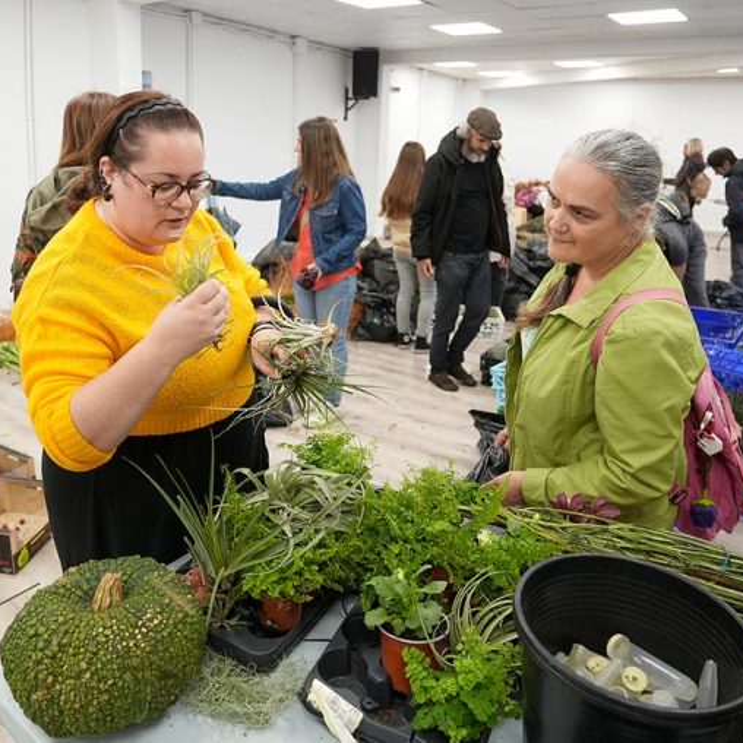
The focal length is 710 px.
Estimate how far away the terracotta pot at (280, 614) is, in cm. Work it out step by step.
Opposite edges: (258, 612), (302, 612)
Real size ~ 6.5 cm
Apparent size = 302 - 258 = 44 px
Depth = focal length * real size / apparent size = 710 * 6.5 / 44 = 104.9 cm
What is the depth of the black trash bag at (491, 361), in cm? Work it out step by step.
Opposite edges: (507, 339), (482, 385)
Real size ~ 34.9 cm
Apparent size = sqrt((507 - 482)**2 + (385 - 339)**2) = 52 px
Depth = focal length * real size / apparent size = 710 * 34.9 / 52 = 476.5 cm
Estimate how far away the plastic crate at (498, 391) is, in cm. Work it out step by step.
Opposite edges: (500, 362), (499, 414)
Real size ~ 26.6 cm
Apparent size = sqrt((500 - 499)**2 + (414 - 362)**2) = 52 px
Depth = focal length * real size / apparent size = 710 * 26.6 / 52 = 363.2 cm
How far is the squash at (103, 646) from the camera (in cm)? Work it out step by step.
Opposite edges: (0, 647), (205, 647)
Real size ~ 25.4 cm
Apparent size = 205 - 0 = 205 px
Depth = focal length * real size / apparent size = 710 * 25.4 / 205 = 88.0 cm
